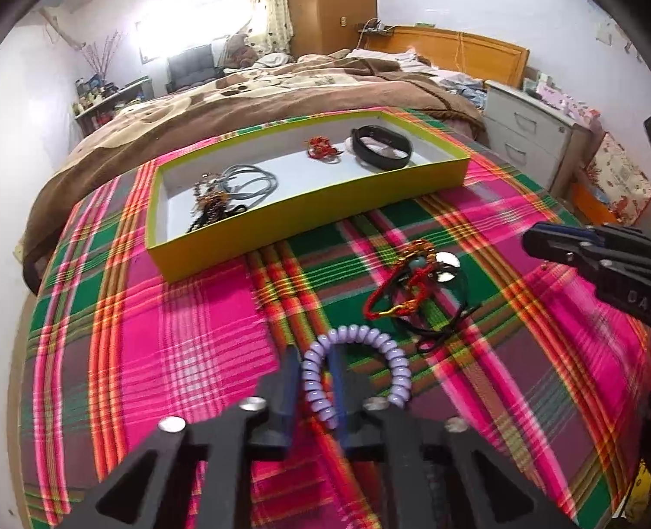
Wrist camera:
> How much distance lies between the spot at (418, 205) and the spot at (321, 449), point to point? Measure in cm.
It's about 19.1 centimeters.
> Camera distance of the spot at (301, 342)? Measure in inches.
Maybe 5.2 inches.
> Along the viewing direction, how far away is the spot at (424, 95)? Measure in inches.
30.5 inches.
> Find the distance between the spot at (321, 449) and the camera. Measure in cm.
9.5 centimeters, roughly.
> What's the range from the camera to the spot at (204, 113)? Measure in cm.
Maybe 65.3 centimeters.
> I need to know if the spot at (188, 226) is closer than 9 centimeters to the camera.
no
